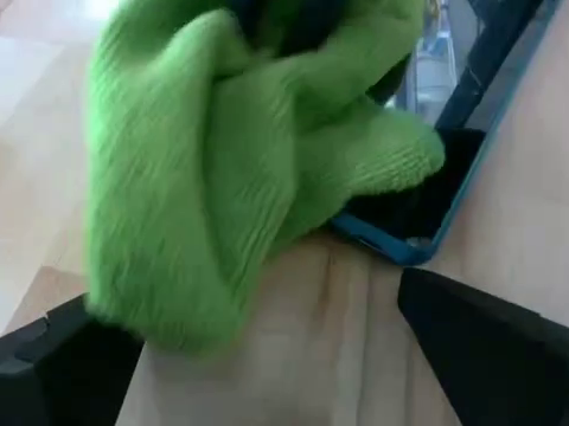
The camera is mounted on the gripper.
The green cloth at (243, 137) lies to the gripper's left.
